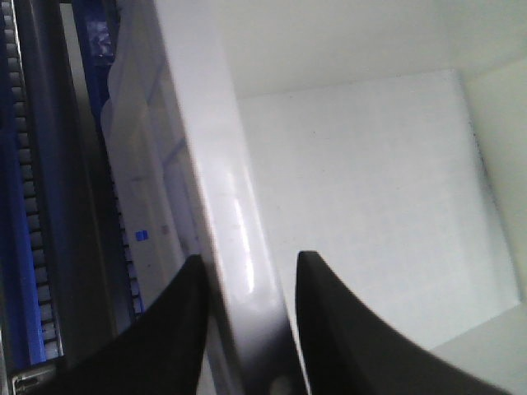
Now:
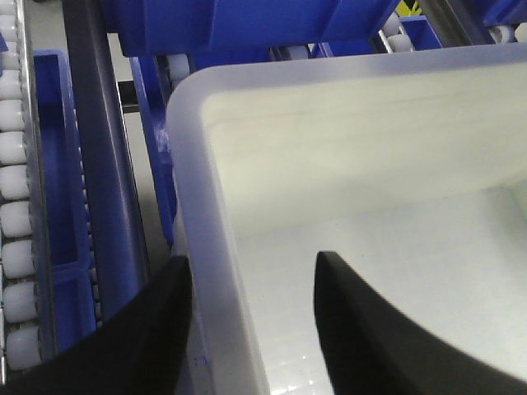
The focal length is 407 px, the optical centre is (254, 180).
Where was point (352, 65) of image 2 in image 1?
out of view
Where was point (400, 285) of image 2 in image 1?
[306, 200]
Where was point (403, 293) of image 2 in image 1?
[308, 207]
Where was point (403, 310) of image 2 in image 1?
[308, 221]
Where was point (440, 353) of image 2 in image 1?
on the gripper
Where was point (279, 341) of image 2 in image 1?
hidden
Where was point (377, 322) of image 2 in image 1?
on the gripper
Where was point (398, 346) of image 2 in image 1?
on the gripper
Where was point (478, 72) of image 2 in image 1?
out of view
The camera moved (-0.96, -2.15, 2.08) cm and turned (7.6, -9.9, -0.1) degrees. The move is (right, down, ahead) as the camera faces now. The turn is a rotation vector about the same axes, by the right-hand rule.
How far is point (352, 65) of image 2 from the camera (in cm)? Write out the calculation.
Match in image 1: out of view, so can't triangulate
Depth by eye ≈ 19.8 cm
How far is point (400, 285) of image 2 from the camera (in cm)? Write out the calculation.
Match in image 1: (306, 200)
Lens distortion: small
Corrected for the turn = (306, 200) rotated by (-7.6, 9.9, 0.1) degrees = (381, 257)
Disparity in y = 257 - 285 = -28 px
Pixels from centre = 257 - 180 = 77 px
Depth = (focal length · move down - pixels from centre · move ahead) / disparity = (407 · (-2.15) - 77 · 2.08) / (-28) = (-875.05 - 160.16) / (-28) = -1035.21 / (-28) = 37.0 cm
